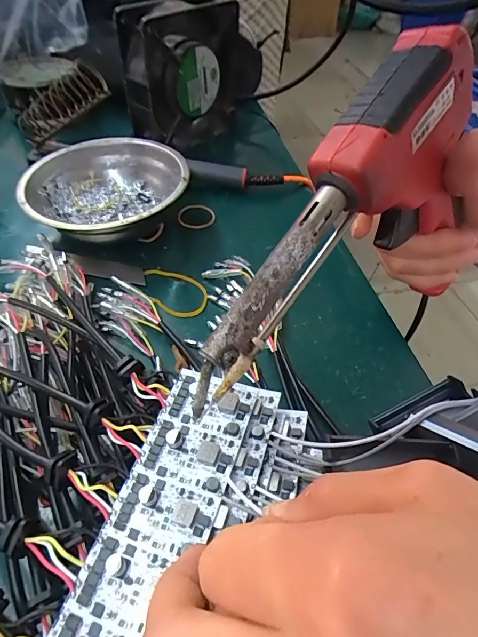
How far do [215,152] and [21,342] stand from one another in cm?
32.8

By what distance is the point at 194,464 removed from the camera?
6.47 inches

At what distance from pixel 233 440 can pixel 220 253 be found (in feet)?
0.59

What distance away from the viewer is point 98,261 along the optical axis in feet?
1.00

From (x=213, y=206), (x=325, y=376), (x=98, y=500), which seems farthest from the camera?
(x=213, y=206)

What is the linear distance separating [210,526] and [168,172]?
0.915 feet

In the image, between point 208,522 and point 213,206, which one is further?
point 213,206

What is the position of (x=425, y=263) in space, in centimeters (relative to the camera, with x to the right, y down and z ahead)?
(11.1, -3.3, 23.2)

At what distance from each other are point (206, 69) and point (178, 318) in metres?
0.26

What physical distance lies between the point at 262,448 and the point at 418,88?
0.527ft

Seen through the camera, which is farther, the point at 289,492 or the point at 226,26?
the point at 226,26

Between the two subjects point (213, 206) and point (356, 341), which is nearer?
point (356, 341)

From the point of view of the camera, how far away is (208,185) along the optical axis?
362mm

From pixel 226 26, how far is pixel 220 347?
362 millimetres

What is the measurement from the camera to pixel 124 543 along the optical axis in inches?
5.80

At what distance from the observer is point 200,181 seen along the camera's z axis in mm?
360

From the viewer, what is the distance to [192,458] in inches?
6.53

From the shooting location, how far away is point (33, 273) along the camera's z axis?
0.896 ft

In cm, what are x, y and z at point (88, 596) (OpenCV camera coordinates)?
(-5.3, 9.7, 13.7)

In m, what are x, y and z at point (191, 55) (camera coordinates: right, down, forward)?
(-0.044, -0.244, 0.361)

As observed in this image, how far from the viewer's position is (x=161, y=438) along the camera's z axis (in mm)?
170

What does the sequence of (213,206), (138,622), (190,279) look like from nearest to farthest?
(138,622) → (190,279) → (213,206)

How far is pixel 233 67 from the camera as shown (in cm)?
38.9
